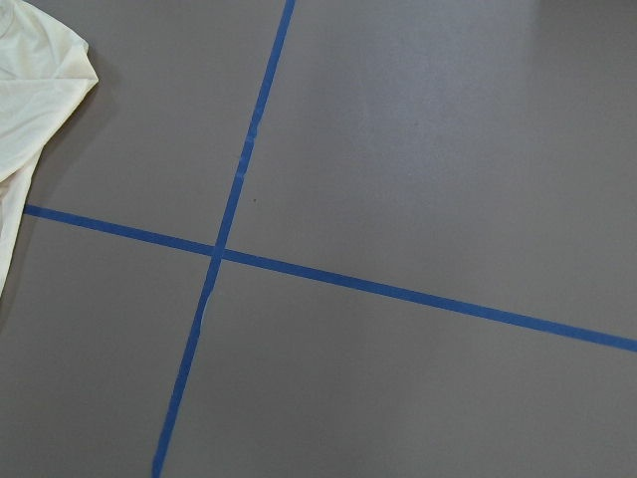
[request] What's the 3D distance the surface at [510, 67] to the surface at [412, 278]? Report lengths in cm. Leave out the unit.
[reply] 23.4
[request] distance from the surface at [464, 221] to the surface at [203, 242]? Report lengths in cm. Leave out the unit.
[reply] 24.6
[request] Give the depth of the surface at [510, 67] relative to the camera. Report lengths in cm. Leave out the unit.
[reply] 45.7
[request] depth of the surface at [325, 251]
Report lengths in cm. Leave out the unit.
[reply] 42.9
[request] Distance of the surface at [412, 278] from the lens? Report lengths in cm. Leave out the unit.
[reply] 42.0
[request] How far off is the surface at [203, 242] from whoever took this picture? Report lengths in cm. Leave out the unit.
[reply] 43.7
